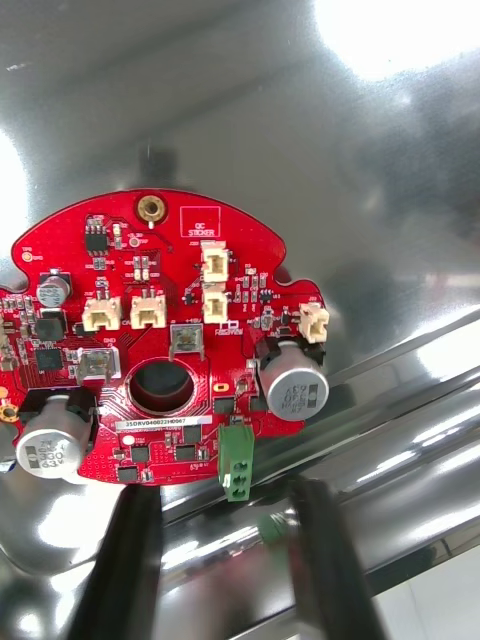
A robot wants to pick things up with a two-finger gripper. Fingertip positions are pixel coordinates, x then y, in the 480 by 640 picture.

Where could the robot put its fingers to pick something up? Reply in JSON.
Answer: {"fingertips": [[179, 451], [280, 451]]}

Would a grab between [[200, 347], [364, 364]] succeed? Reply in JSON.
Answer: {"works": true}

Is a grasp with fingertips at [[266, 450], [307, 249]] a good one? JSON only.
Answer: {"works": false, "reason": "blocked"}

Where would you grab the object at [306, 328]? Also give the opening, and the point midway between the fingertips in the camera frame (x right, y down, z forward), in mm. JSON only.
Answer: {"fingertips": [[218, 349], [354, 353]], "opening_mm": 40, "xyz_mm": [16, 11, 107]}

